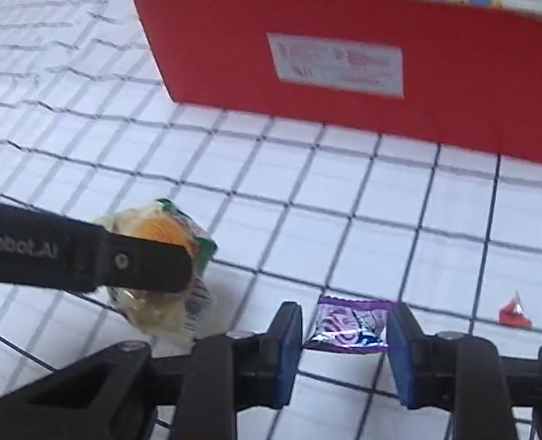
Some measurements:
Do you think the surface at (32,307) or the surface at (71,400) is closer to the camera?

The surface at (71,400).

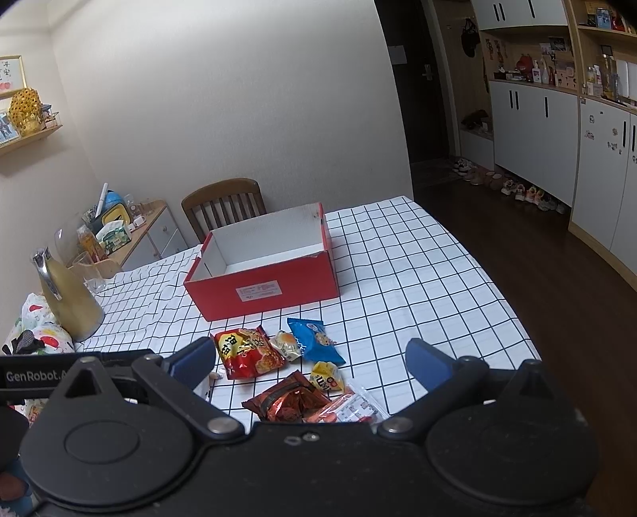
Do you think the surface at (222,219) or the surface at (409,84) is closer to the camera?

The surface at (222,219).

